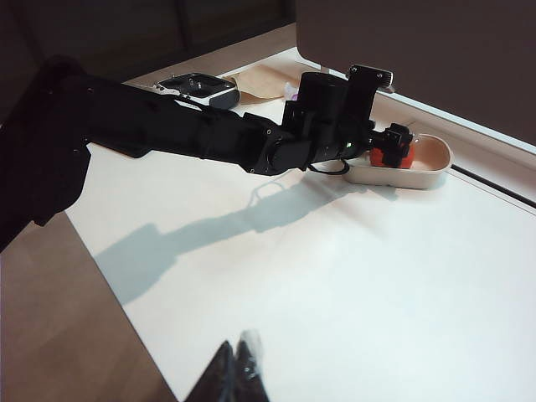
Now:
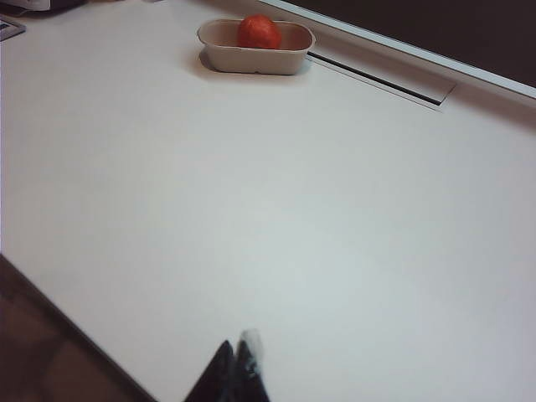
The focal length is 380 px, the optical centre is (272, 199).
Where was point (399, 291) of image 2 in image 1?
out of view
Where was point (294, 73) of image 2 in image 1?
[427, 188]
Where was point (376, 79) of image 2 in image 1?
[520, 199]
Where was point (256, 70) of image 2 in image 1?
[387, 184]
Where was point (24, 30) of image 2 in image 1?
hidden
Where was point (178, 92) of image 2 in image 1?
[311, 206]
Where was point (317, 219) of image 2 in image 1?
[450, 381]
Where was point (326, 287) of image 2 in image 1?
out of view
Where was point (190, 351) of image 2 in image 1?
out of view
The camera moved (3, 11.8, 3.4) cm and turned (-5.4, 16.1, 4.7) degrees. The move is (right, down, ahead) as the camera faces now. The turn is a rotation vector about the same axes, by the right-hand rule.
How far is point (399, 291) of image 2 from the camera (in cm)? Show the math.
In image 1: out of view, so can't triangulate
Depth by eye: about 36.9 cm
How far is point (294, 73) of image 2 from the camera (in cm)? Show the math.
In image 1: (427, 188)
Lens distortion: small
Without the rotation = (427, 188) rotated by (5.4, -16.1, -4.7) degrees = (311, 146)
Parallax in y = 146 - 73 = 73 px
Pixels from centre = 146 - 199 = -53 px
Depth = (focal length * move down - pixels from centre * move ahead) / parallax = (380 * 11.8 - (-53) * 3.4) / 73 = (4484 - (-180.2)) / 73 = 4664.2 / 73 = 63.9 cm
